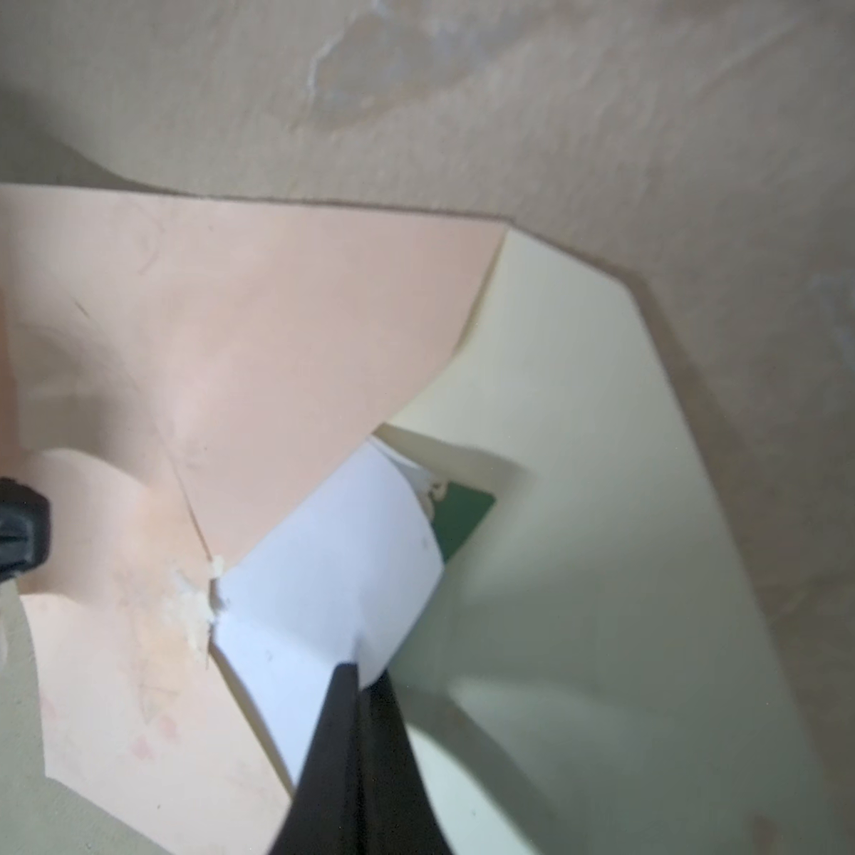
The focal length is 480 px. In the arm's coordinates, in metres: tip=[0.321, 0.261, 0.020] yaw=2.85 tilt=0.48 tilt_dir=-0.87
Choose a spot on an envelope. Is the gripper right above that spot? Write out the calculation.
Envelope: at (246, 333)
Spot straight below the gripper: (361, 684)
Error right in the image ≈ -0.022 m
Error up in the image ≈ 0.066 m
Image right, in the arm's axes = (cos(yaw), sin(yaw)) = (cos(2.85), sin(2.85)) = (-0.958, 0.287)
Image up, in the arm's axes = (-sin(yaw), cos(yaw)) = (-0.287, -0.958)
Move = error right × image right + error up × image up = -0.022 × (-0.958, 0.287) + 0.066 × (-0.287, -0.958) = (0.002, -0.070) m
Target = tip + move = (0.321, 0.261) + (0.002, -0.070) = (0.323, 0.191) m
Length of the move = √(0.002² + (-0.070)²) = 0.070 m
Lined up (within 0.02 m)? 0.070 ≥ 0.02, so no
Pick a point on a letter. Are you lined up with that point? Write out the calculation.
Letter: at (333, 585)
Spot straight below the gripper: (361, 684)
Error right in the image ≈ -0.004 m
Error up in the image ≈ 0.021 m
Image right, in the arm's axes = (cos(yaw), sin(yaw)) = (cos(2.85), sin(2.85)) = (-0.958, 0.287)
Image up, in the arm's axes = (-sin(yaw), cos(yaw)) = (-0.287, -0.958)
Move = error right × image right + error up × image up = -0.004 × (-0.958, 0.287) + 0.021 × (-0.287, -0.958) = (-0.002, -0.021) m
Target = tip + move = (0.321, 0.261) + (-0.002, -0.021) = (0.319, 0.240) m
Length of the move = √((-0.002)² + (-0.021)²) = 0.021 m
Lined up (within 0.02 m)? 0.021 ≥ 0.02, so no
